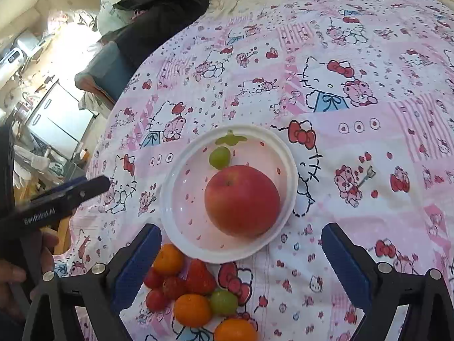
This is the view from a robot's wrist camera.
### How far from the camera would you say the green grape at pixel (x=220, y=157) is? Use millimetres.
295 mm

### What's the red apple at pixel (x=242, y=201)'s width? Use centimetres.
8.1 cm

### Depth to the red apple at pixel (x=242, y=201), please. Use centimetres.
19.8 cm

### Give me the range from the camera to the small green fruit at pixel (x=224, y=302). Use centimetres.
18.3 cm

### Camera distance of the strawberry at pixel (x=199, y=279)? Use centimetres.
20.7 cm

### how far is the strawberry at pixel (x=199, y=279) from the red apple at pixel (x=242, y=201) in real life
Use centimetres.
10.7 cm

